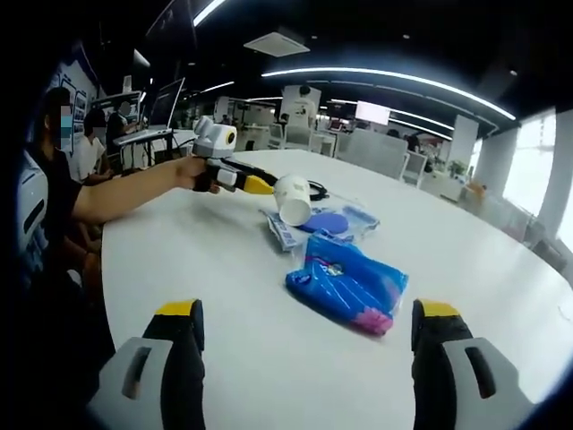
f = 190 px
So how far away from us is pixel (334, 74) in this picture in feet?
13.5 feet

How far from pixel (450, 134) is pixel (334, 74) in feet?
12.7 feet

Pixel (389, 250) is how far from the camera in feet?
1.1 feet

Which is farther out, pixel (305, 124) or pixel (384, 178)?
pixel (305, 124)

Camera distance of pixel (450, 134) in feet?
13.2 feet

